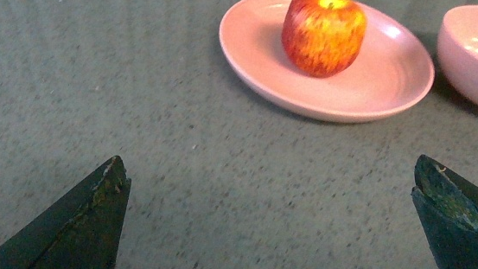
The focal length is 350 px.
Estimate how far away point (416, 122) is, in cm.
28.9
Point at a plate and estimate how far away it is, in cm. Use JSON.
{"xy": [251, 41], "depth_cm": 34.0}
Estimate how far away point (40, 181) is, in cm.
21.7
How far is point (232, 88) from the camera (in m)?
0.30
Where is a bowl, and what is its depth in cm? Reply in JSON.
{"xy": [477, 57], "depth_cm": 26.4}
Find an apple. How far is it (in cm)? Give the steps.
Pixel: (324, 33)
Endpoints: (284, 21), (361, 46)
Span in the image = sqrt((361 - 284)^2 + (46 - 21)^2) = 81 px
Real span ≈ 6.7 cm
Depth = focal length * real span / span in the image = 350 * 6.7 / 81 = 29.0 cm
